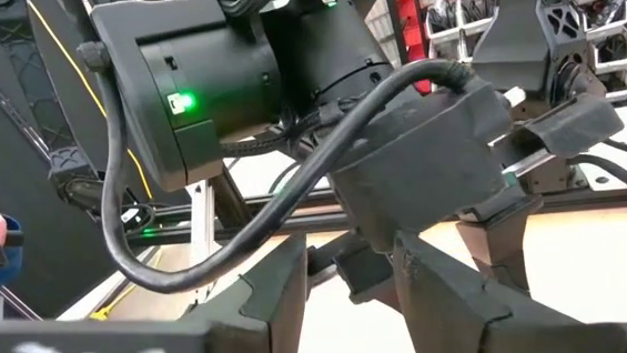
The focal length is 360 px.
Depth reading at pixel (319,332)?
31.5 cm
Depth reading at pixel (29,129)?
180.5 cm
Depth reading at pixel (522,253)?
16.9 cm
Depth reading at pixel (277,188)?
54.8 cm
